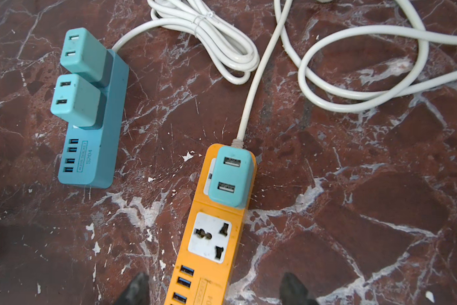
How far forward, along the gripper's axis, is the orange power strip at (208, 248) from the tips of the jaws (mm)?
82 mm

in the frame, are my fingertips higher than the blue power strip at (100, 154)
No

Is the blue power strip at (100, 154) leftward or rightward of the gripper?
Left

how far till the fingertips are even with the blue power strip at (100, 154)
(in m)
0.163 m

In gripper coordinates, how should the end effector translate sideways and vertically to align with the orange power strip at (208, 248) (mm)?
Left 5 mm / down 71 mm

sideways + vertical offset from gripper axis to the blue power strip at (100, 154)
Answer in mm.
Left 128 mm / down 24 mm

